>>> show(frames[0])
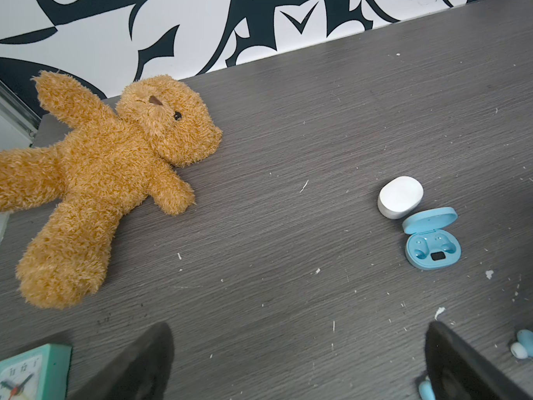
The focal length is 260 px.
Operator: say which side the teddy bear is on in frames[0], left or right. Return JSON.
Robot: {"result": "left"}
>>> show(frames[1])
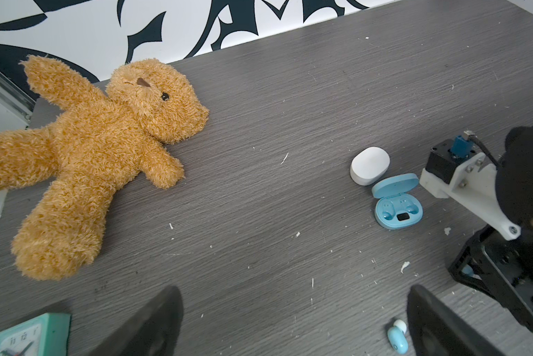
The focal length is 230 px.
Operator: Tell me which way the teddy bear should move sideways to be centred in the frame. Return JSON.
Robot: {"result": "right"}
